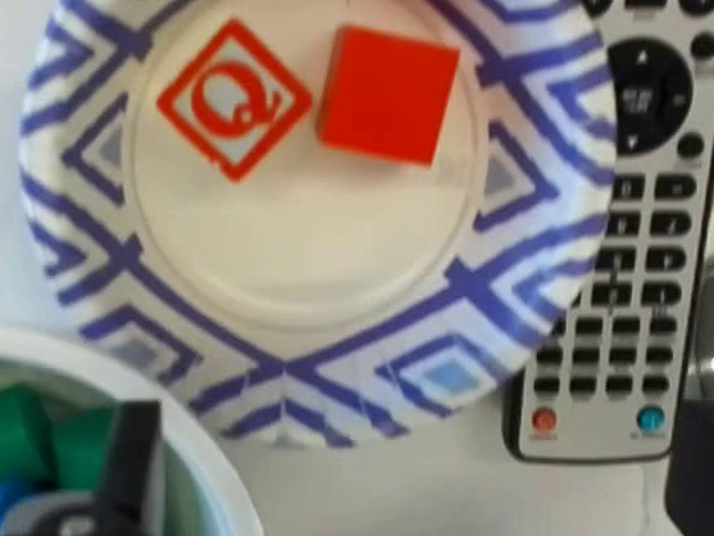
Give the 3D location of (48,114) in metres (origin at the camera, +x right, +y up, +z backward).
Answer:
(-0.076, 0.038, -0.227)

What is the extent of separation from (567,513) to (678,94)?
0.13 metres

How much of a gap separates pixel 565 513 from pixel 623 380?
0.06 metres

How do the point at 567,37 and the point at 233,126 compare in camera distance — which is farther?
the point at 233,126

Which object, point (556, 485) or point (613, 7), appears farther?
point (556, 485)

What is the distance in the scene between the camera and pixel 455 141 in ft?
0.90

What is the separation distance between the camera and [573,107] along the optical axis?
24.6cm

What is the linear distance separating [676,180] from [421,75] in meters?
0.08

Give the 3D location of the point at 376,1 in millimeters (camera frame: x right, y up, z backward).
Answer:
(4, 72, -265)

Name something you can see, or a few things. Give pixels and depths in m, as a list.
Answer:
- plain red block [391, 96]: 0.253 m

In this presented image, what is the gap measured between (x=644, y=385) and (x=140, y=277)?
147mm

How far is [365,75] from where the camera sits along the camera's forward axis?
0.25m

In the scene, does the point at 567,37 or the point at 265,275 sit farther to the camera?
the point at 265,275

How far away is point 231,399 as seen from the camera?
0.826ft

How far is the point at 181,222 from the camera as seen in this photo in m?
0.27

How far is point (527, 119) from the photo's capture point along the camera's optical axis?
25.6cm

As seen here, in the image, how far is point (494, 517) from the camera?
307 mm

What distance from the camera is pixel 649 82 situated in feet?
0.86
